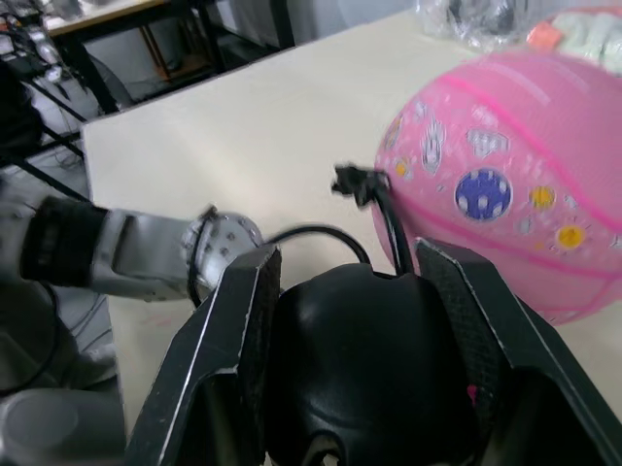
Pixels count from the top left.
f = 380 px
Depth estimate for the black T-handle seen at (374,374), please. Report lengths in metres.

approximately 0.070 metres

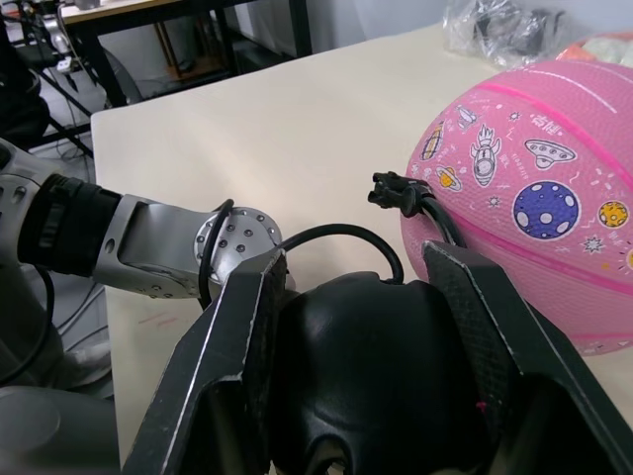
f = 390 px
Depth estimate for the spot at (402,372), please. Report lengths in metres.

approximately 0.071 metres

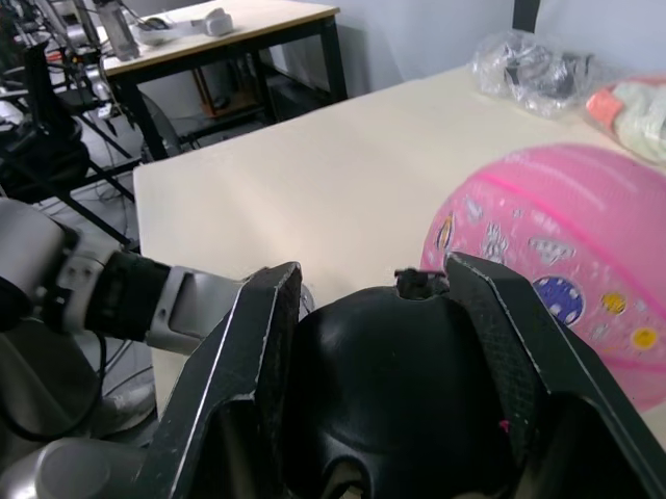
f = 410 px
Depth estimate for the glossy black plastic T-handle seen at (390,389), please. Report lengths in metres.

approximately 0.071 metres

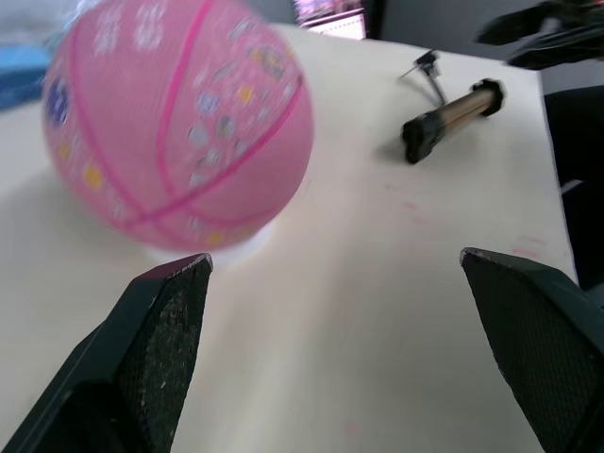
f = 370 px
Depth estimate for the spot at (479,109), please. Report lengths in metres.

approximately 0.439 metres

